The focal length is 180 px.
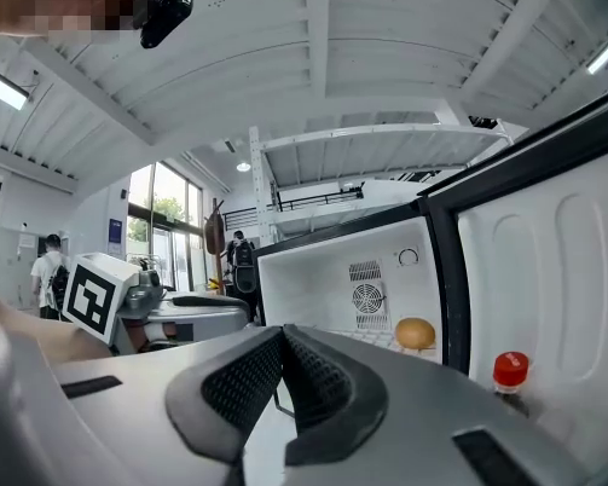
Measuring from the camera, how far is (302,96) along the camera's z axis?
148.9cm

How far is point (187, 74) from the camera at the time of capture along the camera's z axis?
1009 millimetres

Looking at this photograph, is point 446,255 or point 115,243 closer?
point 446,255

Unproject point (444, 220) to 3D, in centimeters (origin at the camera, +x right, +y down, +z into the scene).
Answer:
(14.5, -2.1, 16.6)

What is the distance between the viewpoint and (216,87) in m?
1.245

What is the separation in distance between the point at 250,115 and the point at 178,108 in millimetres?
766

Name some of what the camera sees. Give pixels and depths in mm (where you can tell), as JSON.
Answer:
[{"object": "orange", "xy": [413, 334], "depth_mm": 294}, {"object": "bottle", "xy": [509, 372]}]

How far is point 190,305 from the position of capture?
17.9 centimetres

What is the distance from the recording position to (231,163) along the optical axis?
17.866ft

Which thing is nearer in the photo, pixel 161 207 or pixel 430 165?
pixel 430 165

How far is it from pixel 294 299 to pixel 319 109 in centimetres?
179.0

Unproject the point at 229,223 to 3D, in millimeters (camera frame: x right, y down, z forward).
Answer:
(-2831, -750, 6518)

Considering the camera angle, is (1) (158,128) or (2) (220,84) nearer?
(2) (220,84)

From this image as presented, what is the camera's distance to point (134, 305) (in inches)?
4.87

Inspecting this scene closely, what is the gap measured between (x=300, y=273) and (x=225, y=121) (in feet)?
5.836

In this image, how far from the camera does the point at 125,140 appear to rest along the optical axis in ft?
4.480

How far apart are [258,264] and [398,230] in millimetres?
331

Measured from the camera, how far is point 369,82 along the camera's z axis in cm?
146.0
